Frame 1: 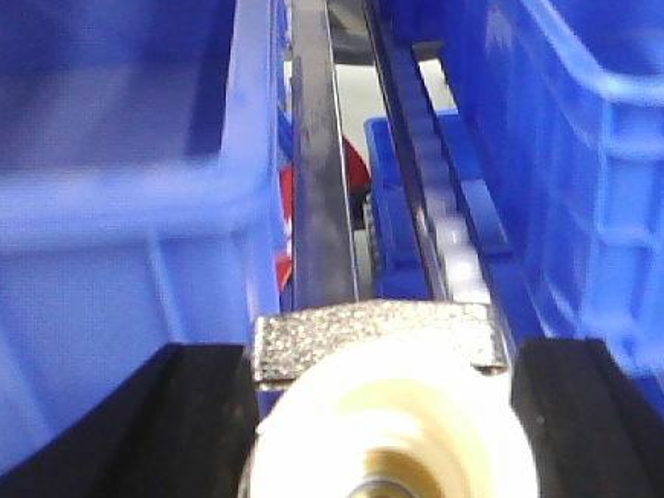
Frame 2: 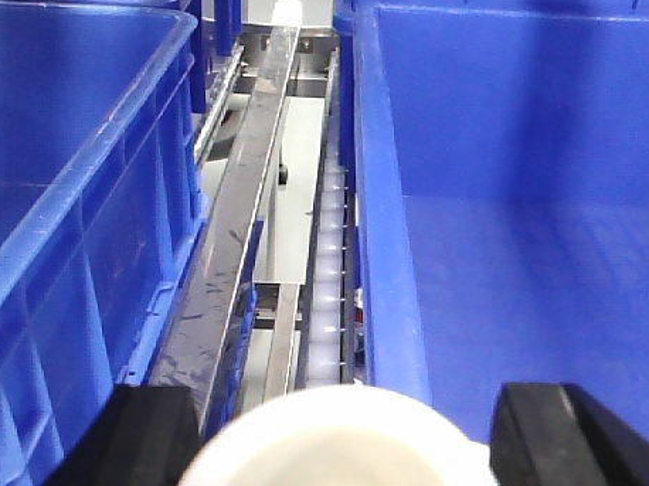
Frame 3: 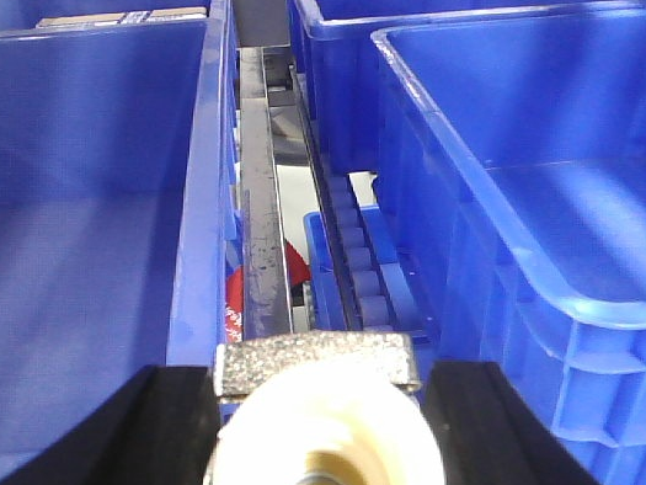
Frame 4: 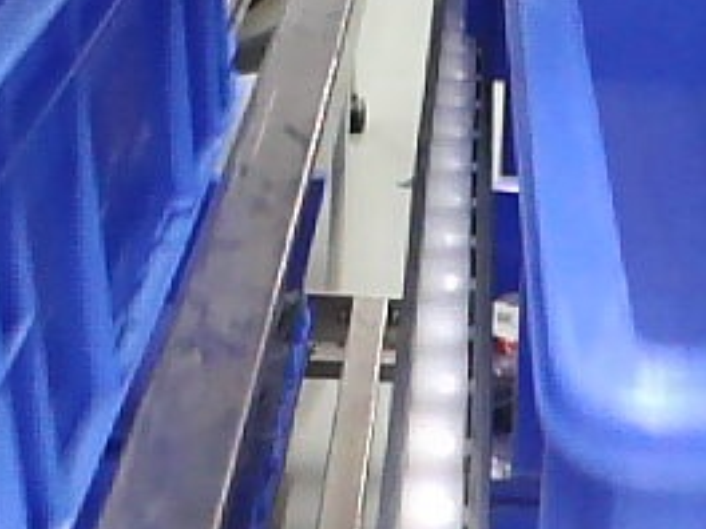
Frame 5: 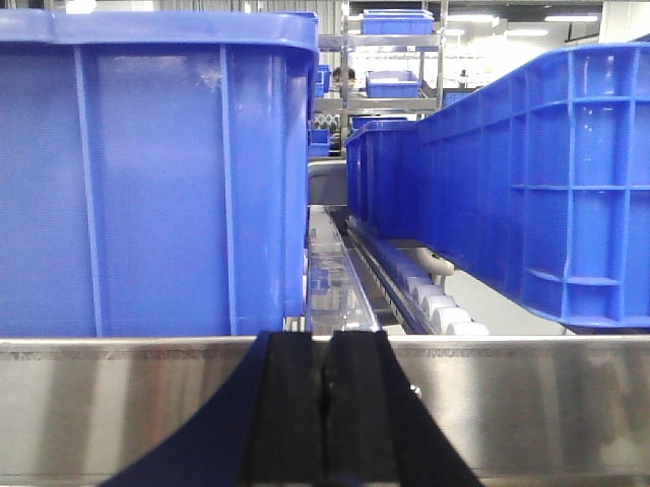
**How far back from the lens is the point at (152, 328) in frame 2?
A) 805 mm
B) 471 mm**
B) 471 mm

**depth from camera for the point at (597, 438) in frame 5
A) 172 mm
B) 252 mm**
B) 252 mm

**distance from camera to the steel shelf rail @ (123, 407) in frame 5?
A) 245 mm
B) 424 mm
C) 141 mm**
A) 245 mm

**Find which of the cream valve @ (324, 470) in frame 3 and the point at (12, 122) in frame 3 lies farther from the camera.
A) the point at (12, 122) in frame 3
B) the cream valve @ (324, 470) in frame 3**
A) the point at (12, 122) in frame 3

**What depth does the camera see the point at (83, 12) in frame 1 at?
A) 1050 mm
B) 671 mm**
B) 671 mm

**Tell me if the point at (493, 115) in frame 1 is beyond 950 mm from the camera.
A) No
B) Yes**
A) No

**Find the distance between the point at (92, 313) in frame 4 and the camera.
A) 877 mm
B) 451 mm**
B) 451 mm

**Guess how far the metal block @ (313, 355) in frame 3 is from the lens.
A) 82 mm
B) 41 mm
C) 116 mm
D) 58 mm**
C) 116 mm

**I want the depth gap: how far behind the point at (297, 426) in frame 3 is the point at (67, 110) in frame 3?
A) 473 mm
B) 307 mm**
A) 473 mm

